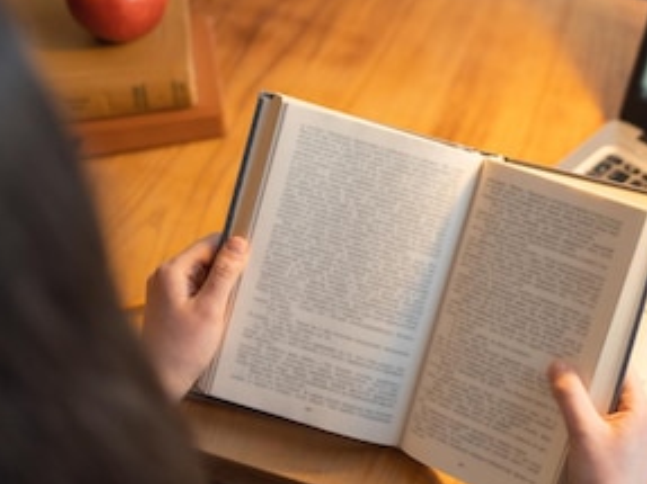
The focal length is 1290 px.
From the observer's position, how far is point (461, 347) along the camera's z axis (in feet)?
2.88

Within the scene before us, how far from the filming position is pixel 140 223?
107 centimetres

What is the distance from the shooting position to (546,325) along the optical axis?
84 cm

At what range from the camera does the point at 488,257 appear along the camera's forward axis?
0.87m

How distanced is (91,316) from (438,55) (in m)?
0.77

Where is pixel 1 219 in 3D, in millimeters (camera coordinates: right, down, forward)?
(-108, -7, 452)

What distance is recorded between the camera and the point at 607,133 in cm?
109

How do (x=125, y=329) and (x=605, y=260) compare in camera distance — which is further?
(x=605, y=260)

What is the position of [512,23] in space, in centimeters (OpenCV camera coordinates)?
(18, -21, 124)

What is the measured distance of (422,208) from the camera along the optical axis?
0.89 m

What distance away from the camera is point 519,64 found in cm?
119

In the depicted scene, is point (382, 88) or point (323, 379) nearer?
point (323, 379)

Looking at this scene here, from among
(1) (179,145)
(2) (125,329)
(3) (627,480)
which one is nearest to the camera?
(2) (125,329)

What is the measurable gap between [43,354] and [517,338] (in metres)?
0.44

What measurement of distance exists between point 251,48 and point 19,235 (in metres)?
0.80

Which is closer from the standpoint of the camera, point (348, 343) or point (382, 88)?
point (348, 343)

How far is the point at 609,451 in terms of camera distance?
2.64 ft

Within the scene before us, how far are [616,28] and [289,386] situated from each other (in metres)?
0.54

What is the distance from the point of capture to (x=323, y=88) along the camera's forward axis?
3.88 feet

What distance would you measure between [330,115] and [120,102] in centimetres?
29

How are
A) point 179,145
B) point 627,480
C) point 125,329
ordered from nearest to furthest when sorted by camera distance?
point 125,329
point 627,480
point 179,145

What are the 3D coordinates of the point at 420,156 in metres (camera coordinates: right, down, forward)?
(0.07, -0.06, 0.89)

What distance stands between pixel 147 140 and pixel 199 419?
12.0 inches
